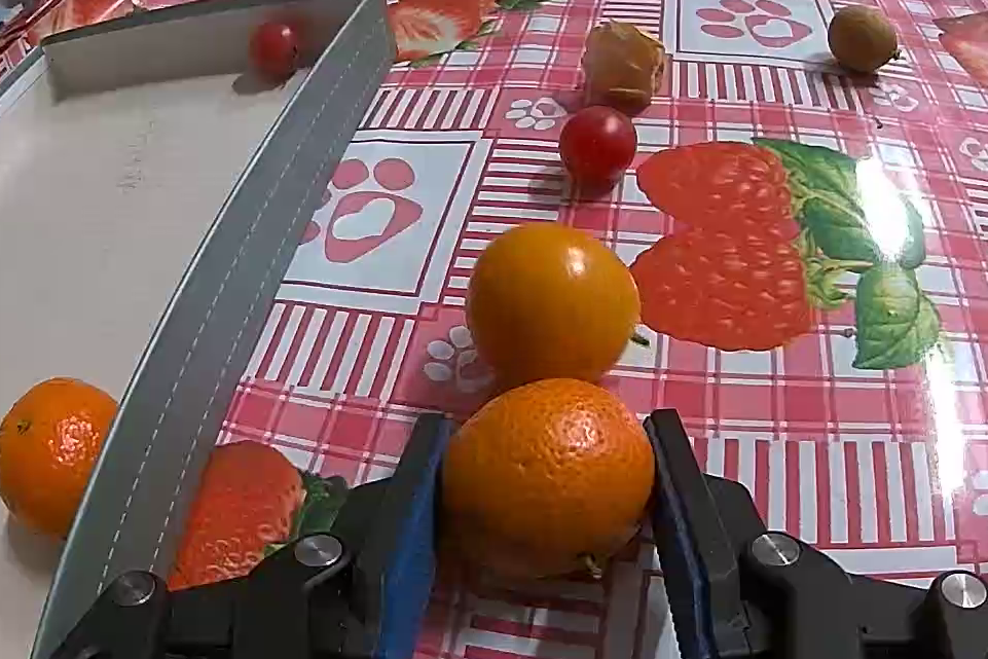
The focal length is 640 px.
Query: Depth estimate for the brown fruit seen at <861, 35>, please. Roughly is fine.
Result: 20 cm
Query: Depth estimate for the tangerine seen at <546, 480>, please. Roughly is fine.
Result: 9 cm
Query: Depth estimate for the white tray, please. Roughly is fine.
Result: 18 cm
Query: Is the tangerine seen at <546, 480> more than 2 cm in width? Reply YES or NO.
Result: YES
